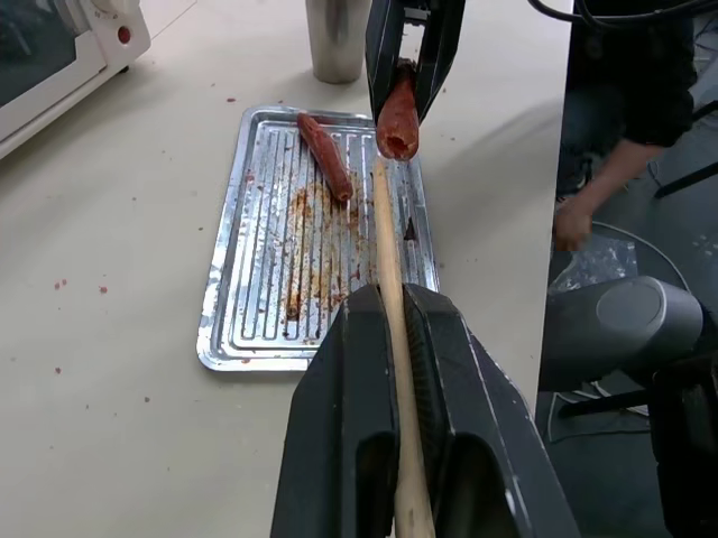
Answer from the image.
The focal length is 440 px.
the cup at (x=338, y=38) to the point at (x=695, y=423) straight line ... 15.8 in
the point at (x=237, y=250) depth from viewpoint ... 11.1 in
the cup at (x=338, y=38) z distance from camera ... 14.3 in
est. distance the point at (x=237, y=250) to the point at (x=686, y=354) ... 15.6 in
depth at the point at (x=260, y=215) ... 11.9 in
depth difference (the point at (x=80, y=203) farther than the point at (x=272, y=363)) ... 2.9 in
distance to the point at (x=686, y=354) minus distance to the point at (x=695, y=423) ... 3.0 in
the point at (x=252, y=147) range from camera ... 13.4 in
